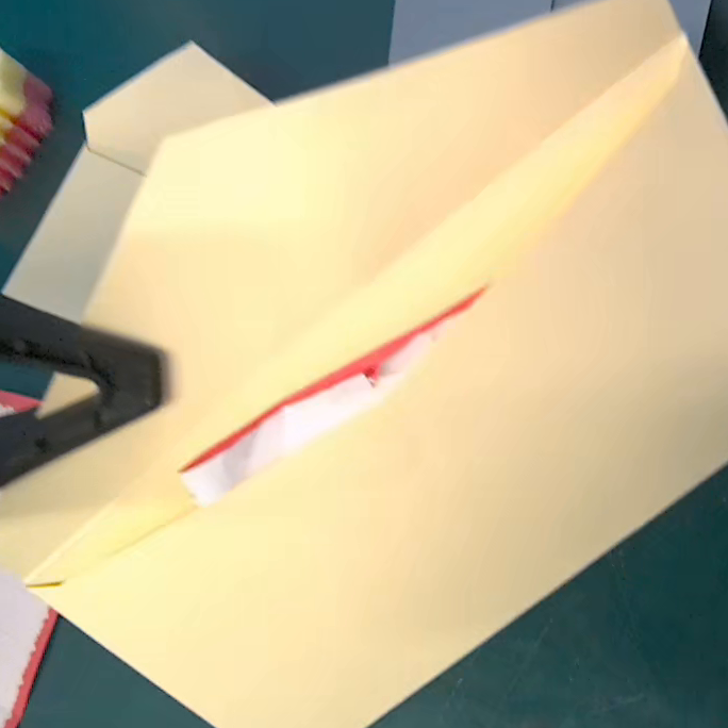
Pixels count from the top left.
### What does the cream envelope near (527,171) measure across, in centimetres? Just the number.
20.4

